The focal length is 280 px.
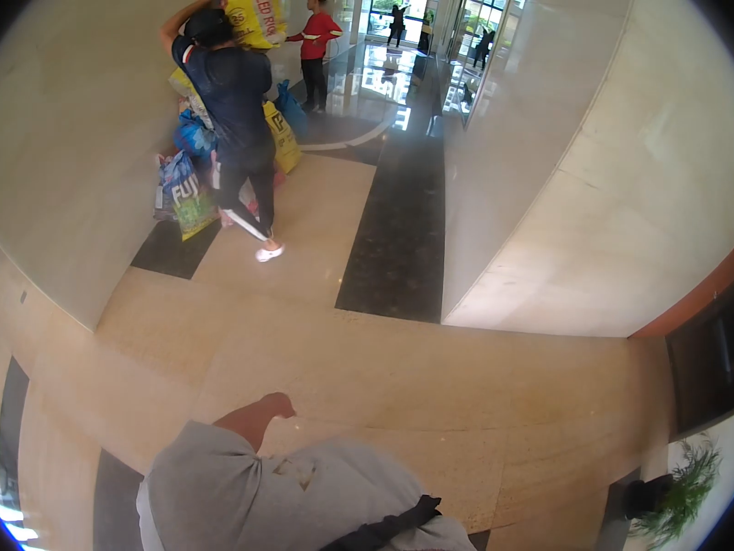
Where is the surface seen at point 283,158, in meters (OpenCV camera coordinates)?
(-0.659, -0.931, 2.025)

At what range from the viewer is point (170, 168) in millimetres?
1357

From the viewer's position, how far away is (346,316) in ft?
5.146

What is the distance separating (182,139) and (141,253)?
2.846 ft

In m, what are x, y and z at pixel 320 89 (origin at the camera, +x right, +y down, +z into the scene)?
(-0.483, -1.998, 2.506)

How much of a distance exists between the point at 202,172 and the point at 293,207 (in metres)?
0.729

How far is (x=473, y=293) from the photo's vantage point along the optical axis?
1307mm

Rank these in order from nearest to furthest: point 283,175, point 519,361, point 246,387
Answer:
point 246,387, point 519,361, point 283,175

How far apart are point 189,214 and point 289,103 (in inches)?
53.51

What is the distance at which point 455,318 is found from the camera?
153.3 cm

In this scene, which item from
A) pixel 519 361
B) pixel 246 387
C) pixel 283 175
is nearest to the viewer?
pixel 246 387

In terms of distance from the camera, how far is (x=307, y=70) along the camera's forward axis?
2357mm

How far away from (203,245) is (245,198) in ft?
1.439

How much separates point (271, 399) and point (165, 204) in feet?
5.592

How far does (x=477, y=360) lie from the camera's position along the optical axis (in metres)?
1.453

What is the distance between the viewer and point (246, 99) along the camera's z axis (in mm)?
880

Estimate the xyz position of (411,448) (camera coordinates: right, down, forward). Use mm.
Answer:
(239, 902, 1254)

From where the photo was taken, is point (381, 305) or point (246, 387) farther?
point (381, 305)

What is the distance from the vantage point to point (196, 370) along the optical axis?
1289 mm

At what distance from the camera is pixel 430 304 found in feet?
5.508

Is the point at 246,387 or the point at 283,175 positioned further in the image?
the point at 283,175

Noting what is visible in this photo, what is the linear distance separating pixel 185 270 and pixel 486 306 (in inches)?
72.03
